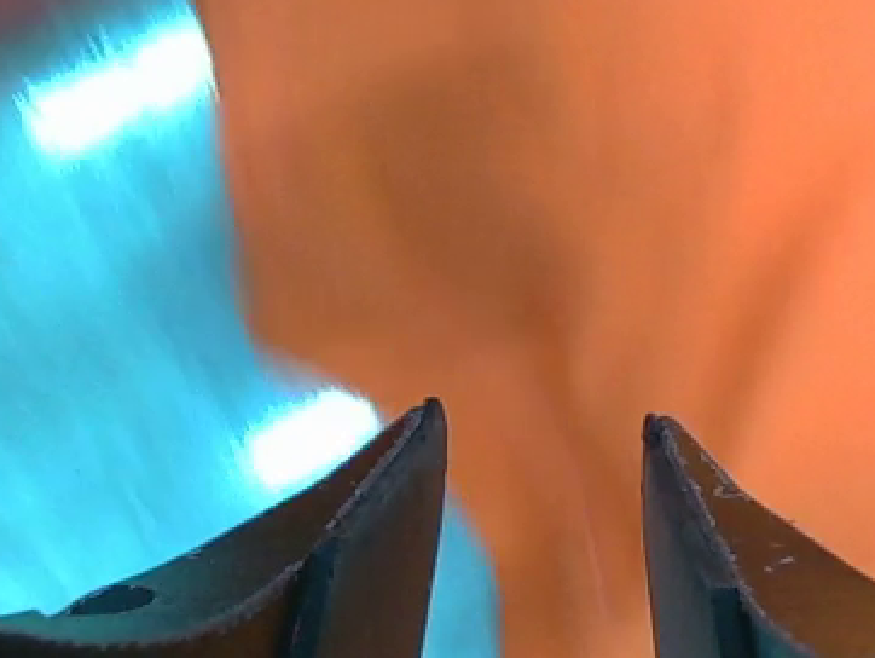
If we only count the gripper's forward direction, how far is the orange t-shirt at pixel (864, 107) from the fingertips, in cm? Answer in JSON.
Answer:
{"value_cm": 8.9}
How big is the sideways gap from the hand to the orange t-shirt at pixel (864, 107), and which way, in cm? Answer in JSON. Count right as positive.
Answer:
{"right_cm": 6.8}
